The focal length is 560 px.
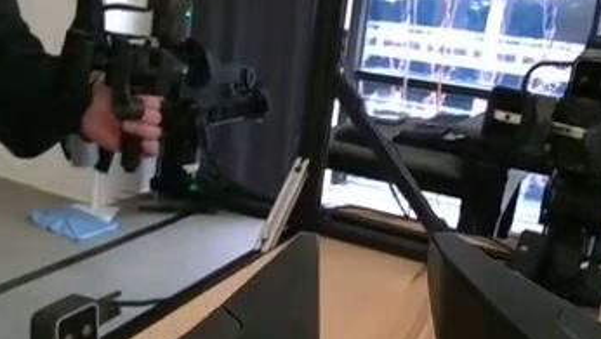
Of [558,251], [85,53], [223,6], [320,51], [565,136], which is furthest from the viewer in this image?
[223,6]

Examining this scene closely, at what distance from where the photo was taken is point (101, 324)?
1.632 ft

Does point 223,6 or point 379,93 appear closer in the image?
point 223,6

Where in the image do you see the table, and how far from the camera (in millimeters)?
(369, 317), 608 millimeters

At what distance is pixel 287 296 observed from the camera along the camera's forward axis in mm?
77

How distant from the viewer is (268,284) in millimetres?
81

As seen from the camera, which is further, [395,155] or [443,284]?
[395,155]

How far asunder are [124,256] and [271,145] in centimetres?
123.6

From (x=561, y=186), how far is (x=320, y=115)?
1.091ft

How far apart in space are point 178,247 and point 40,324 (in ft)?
8.11

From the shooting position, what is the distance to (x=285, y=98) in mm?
3574

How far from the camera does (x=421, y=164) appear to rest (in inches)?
45.12

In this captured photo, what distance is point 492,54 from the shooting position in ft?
11.14

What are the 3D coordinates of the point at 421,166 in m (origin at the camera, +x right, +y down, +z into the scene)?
(0.248, -0.007, 1.142)

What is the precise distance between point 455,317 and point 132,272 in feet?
8.59

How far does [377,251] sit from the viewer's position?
2.614 feet

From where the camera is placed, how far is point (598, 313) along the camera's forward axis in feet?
2.18

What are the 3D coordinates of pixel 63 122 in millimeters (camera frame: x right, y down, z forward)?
(-262, -52, 636)
